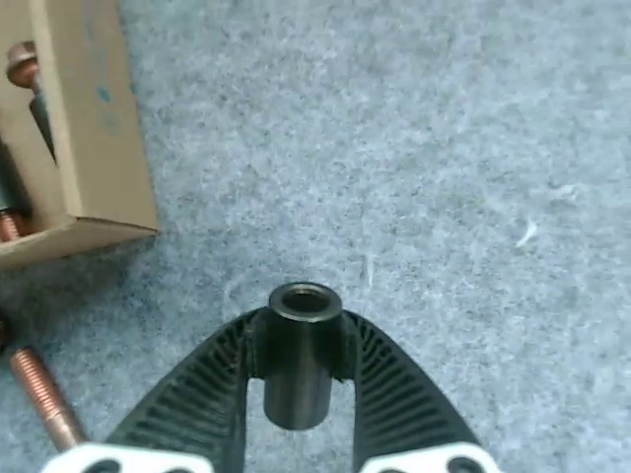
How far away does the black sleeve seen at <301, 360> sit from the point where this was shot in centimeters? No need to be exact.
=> Around 10 centimeters
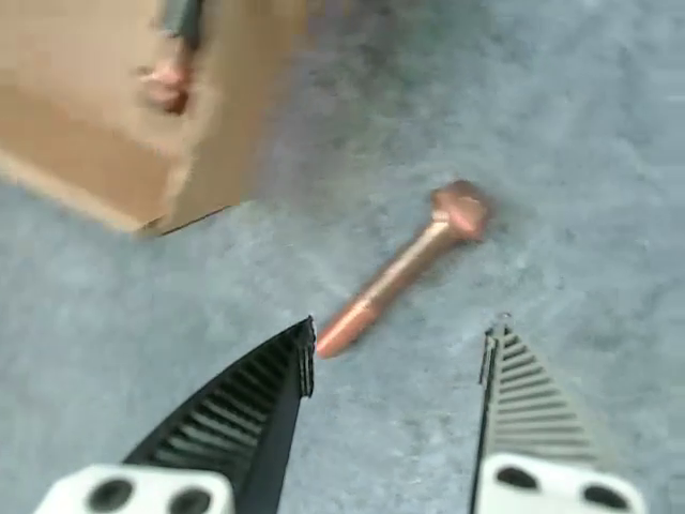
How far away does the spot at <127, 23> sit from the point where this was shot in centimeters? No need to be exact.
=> Around 16 centimeters
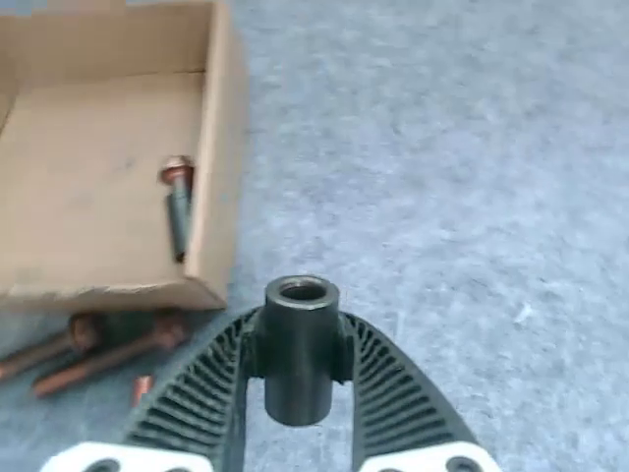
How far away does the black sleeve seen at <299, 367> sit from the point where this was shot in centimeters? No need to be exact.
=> Around 11 centimeters
